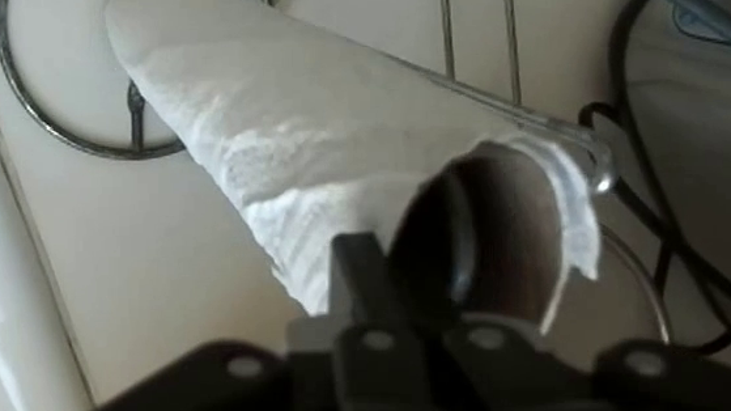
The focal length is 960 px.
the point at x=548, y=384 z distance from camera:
12 centimeters
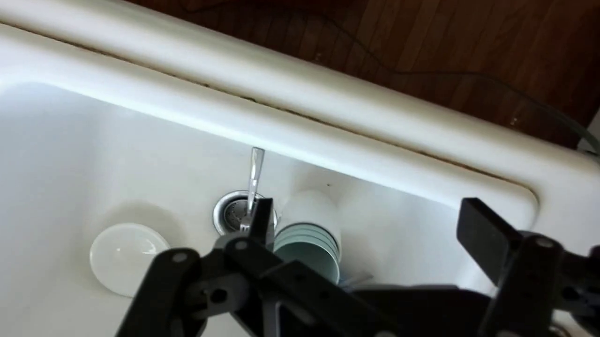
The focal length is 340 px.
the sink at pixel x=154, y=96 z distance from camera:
34 centimeters
